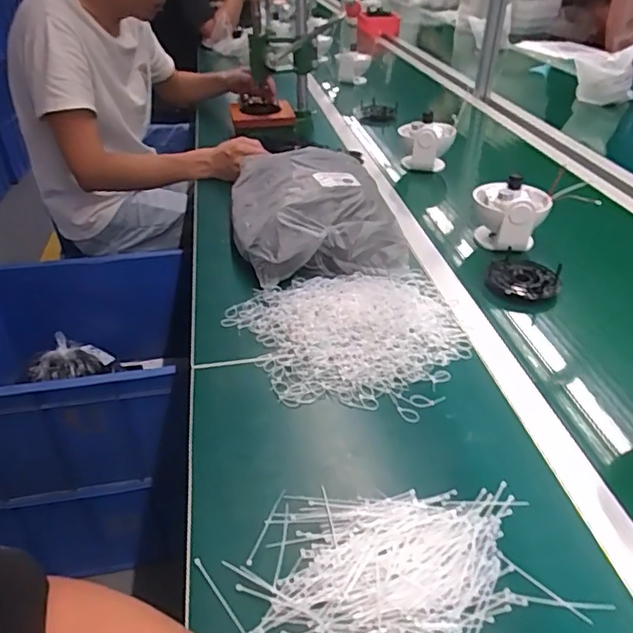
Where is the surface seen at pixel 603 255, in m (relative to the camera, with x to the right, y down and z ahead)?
(0.457, -0.097, 0.859)

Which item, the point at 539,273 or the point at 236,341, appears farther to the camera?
the point at 539,273

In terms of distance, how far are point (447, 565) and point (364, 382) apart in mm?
228

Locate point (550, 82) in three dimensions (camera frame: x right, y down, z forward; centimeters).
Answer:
(105.3, -105.3, 242.6)

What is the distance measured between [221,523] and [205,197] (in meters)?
0.76

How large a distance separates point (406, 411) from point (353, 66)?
1.56 metres

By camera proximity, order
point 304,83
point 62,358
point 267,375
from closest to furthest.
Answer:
point 267,375, point 62,358, point 304,83

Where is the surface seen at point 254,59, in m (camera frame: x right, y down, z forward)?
(-0.164, -0.681, 1.429)

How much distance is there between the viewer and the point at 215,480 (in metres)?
0.52

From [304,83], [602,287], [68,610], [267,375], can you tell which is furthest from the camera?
[304,83]

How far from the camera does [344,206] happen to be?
2.817 ft

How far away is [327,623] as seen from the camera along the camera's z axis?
40.8 cm

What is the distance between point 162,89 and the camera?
165.5 cm

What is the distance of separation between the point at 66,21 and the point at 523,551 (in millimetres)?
1158

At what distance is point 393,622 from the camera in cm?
40.8

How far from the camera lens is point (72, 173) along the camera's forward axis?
1.23 meters

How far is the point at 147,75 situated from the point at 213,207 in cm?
66.9

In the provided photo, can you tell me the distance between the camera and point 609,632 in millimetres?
405

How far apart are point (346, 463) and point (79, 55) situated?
3.264 feet

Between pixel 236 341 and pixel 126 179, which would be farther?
pixel 126 179

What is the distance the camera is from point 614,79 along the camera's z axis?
1525 mm

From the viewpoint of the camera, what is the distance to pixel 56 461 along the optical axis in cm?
100.4

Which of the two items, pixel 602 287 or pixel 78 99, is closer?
pixel 602 287
